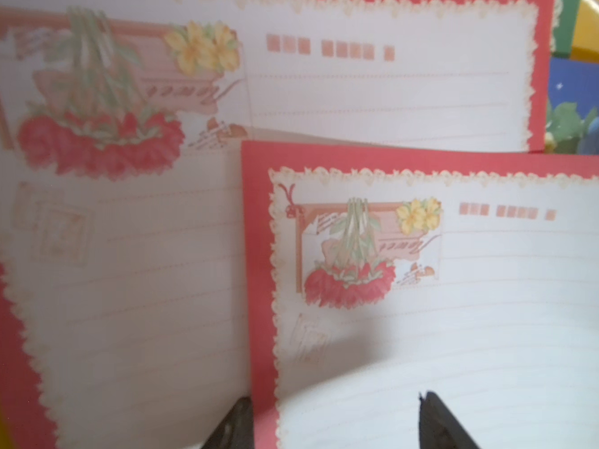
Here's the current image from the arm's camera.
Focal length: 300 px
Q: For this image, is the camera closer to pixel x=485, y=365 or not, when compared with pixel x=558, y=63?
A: Nope.
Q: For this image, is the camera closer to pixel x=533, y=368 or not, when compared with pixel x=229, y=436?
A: Nope.
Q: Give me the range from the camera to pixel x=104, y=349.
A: 9.2 cm.
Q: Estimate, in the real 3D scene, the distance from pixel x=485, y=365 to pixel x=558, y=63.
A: 9.7 cm.
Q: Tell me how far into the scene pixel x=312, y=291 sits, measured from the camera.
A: 9.5 cm.
